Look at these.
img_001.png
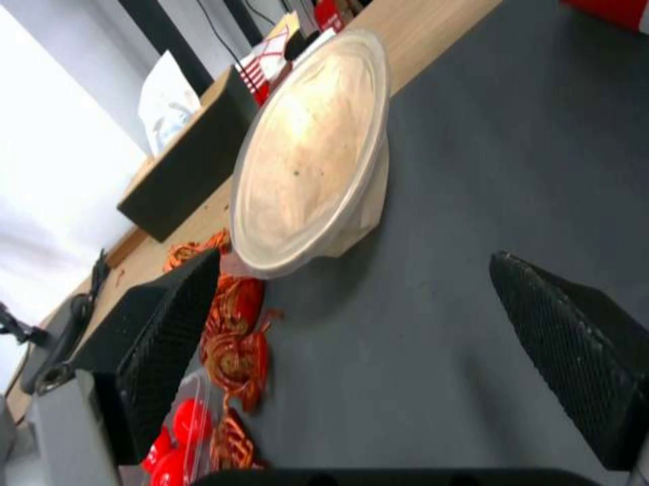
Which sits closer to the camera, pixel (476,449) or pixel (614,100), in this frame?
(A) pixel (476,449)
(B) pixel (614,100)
A
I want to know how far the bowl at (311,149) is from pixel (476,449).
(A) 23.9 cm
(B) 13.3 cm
A
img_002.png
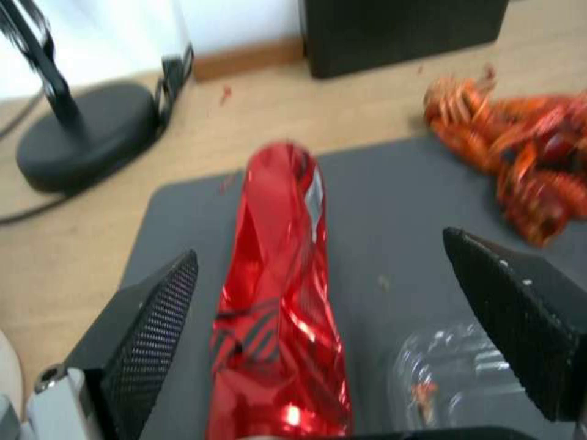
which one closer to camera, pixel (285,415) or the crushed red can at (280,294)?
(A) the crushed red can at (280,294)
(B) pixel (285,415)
B
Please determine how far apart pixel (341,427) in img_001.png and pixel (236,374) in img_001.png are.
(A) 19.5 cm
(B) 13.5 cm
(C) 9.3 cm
C
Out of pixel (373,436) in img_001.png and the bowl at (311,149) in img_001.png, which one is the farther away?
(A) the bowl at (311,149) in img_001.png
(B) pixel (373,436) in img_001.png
A
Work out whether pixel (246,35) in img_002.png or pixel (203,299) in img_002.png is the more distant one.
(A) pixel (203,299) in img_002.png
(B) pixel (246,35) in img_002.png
B
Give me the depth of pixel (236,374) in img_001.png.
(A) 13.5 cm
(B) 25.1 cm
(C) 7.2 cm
B
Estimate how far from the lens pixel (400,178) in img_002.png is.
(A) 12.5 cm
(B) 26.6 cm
B
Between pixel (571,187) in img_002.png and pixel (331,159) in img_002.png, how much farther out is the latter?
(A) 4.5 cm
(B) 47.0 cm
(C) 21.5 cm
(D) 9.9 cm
D
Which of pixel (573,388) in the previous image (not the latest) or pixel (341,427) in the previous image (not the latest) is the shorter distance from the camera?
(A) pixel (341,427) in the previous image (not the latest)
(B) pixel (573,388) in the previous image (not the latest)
B
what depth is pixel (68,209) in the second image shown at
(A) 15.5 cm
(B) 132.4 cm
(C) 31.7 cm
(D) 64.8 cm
C
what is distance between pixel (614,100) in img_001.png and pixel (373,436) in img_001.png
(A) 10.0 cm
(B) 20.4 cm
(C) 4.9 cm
B
